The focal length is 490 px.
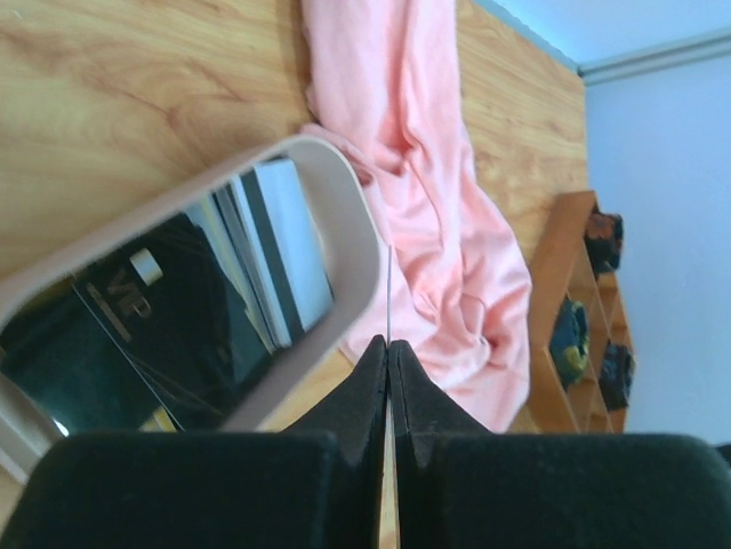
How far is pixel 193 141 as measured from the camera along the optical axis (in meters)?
0.240

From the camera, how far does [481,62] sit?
472 mm

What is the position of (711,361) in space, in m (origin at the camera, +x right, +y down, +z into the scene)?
(0.530, 0.134, 0.718)

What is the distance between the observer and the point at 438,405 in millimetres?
89

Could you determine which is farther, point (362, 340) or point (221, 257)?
point (362, 340)

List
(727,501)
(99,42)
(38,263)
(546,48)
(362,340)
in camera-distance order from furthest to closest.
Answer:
(546,48) > (362,340) > (99,42) > (38,263) > (727,501)

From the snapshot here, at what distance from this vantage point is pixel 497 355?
1.291ft

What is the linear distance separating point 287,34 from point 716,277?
2.357 feet

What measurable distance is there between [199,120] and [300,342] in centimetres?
12.0

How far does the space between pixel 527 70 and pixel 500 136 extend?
4.66 inches

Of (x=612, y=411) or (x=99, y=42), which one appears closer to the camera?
(x=99, y=42)

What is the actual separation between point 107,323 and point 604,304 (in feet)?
2.158

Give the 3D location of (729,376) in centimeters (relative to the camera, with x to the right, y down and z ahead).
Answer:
(55.0, 15.5, 70.6)

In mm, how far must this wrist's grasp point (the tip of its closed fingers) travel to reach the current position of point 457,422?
69

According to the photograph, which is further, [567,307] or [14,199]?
[567,307]

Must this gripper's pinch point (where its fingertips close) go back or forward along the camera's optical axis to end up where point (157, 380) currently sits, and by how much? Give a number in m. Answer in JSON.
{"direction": "forward", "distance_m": 0.051}

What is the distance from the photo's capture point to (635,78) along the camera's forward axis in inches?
29.14

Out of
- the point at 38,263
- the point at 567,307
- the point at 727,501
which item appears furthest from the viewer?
the point at 567,307

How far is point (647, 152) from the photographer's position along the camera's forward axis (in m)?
0.742

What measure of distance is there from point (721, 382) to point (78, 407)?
2.779 feet

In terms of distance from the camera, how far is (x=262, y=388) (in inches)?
9.32

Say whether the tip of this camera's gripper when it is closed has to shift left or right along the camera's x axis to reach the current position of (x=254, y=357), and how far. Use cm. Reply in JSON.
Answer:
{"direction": "left", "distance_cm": 6.0}

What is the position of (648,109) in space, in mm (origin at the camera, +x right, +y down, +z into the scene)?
(437, -255, 734)

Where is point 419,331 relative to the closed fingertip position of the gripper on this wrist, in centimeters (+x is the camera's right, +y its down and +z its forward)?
(2.9, 1.8, 18.5)

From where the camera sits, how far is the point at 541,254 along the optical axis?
0.564 m

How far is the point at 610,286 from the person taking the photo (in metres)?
0.685

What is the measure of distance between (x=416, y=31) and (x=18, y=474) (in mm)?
281
